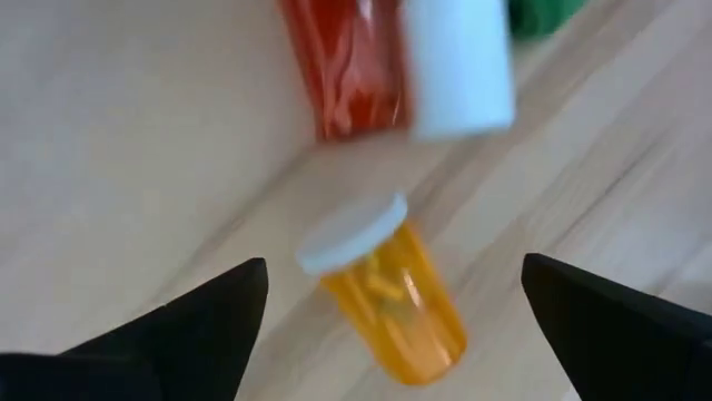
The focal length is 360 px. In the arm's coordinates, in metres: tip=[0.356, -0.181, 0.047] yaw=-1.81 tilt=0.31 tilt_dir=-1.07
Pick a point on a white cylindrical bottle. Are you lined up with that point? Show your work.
White cylindrical bottle: pixel (456, 33)
Spot straight below the gripper: (375, 251)
Offset right in the image ≈ 0.025 m
Offset up in the image ≈ 0.073 m
Image right, in the arm's axes = (cos(yaw), sin(yaw)) = (cos(-1.81), sin(-1.81)) = (-0.237, -0.972)
Image up, in the arm's axes = (-sin(yaw), cos(yaw)) = (0.972, -0.237)
Move = offset right · image right + offset up · image up = 0.025 · (-0.237, -0.972) + 0.073 · (0.972, -0.237) = (0.065, -0.042) m
New position = tip + move = (0.356, -0.181) + (0.065, -0.042) = (0.421, -0.223) m
Distance to move = √(0.065² + (-0.042)²) = 0.077 m
Lined up (within 0.02 m)? 0.077 ≥ 0.02, so no
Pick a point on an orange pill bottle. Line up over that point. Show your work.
Orange pill bottle: pixel (414, 315)
Spot straight below the gripper: (375, 251)
Offset right in the image ≈ 0.014 m
Offset up in the image ≈ -0.024 m
Image right, in the arm's axes = (cos(yaw), sin(yaw)) = (cos(-1.81), sin(-1.81)) = (-0.237, -0.972)
Image up, in the arm's axes = (-sin(yaw), cos(yaw)) = (0.972, -0.237)
Move = offset right · image right + offset up · image up = 0.014 · (-0.237, -0.972) + (-0.024) · (0.972, -0.237) = (-0.027, -0.008) m
New position = tip + move = (0.356, -0.181) + (-0.027, -0.008) = (0.329, -0.189) m
Distance to move = √((-0.027)² + (-0.008)²) = 0.028 m
Lined up before moving (within 0.02 m)? 0.028 ≥ 0.02, so no
